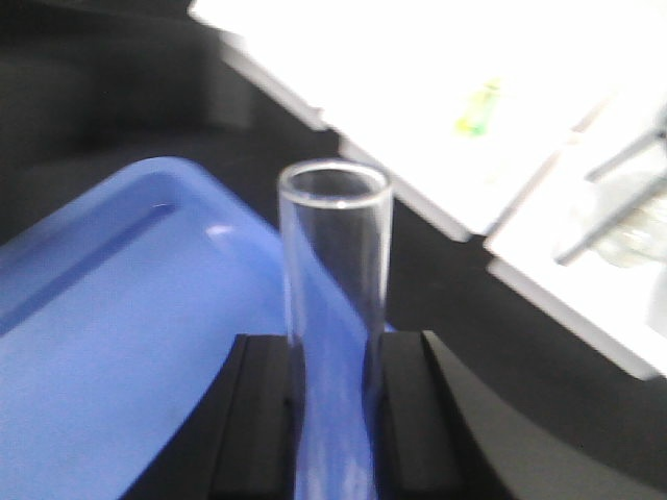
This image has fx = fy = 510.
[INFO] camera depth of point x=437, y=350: 3.8 inches
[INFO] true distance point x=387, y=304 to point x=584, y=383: 6.0 inches
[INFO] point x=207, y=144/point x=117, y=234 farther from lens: Point x=207, y=144
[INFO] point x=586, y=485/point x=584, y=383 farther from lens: Point x=584, y=383
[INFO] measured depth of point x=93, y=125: 17.7 inches
